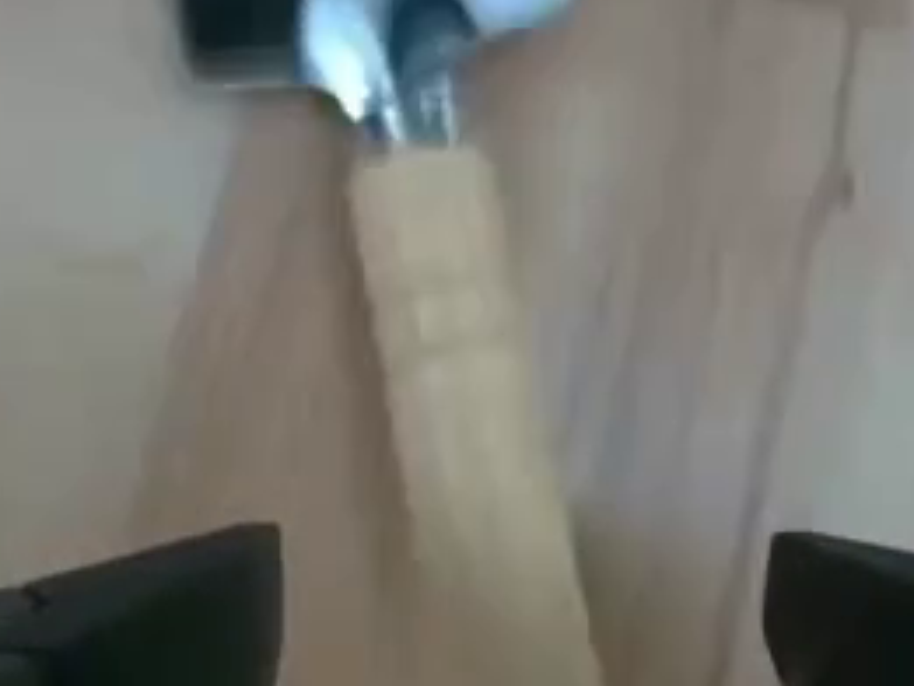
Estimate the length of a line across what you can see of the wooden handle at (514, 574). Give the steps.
True span ≈ 1.7 cm
Edge pixels: (429, 593), (573, 562)
Apparent span = √((573 − 429)² + (593 − 562)²) = 147 px
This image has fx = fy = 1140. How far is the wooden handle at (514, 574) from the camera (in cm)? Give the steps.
Depth = focal length × true span ÷ apparent span = 1140 × 1.7 ÷ 147 = 13.2 cm
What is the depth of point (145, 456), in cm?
13.5
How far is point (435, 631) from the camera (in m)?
0.134
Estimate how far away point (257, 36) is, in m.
0.137
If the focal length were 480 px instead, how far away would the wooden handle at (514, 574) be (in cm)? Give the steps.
Depth = focal length × true span ÷ apparent span = 480 × 1.7 ÷ 147 = 5.6 cm
